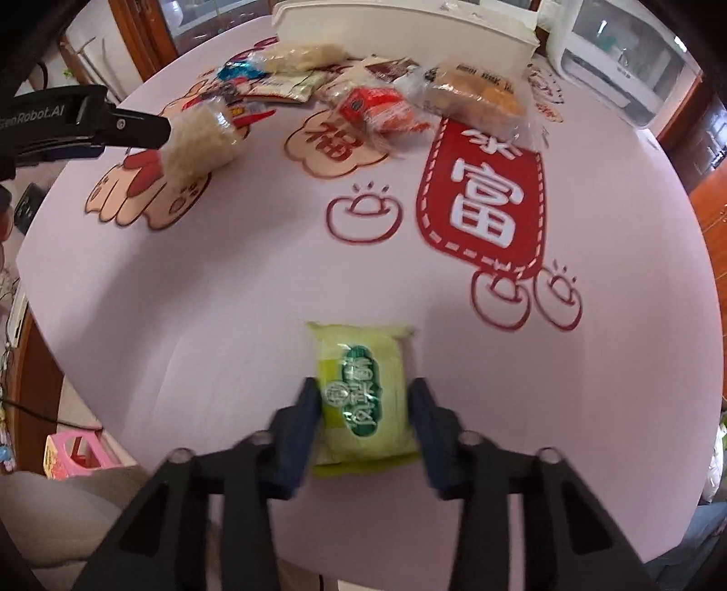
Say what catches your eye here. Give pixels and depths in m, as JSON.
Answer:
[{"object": "green packet", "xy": [364, 398], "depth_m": 0.110}]

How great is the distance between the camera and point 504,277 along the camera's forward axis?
144 mm

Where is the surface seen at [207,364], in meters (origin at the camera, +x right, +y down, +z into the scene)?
(-0.083, 0.027, 0.129)

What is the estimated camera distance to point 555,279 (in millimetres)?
145

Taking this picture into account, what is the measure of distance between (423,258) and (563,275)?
0.097 m

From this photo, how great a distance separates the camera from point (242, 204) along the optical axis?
0.159 meters

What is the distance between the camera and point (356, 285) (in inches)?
5.61

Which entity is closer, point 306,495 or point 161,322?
point 306,495

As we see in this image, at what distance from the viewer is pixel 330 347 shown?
11.8cm

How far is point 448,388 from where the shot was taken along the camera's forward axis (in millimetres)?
126

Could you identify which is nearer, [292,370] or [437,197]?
[292,370]

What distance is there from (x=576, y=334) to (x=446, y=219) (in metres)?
0.109

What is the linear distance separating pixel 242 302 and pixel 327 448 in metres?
0.087

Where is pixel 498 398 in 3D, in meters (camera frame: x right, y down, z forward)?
(0.067, 0.043, 0.124)

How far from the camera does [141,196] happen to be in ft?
0.546

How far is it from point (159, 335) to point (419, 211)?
0.174m

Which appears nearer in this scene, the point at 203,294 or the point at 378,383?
the point at 378,383

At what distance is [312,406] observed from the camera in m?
0.098
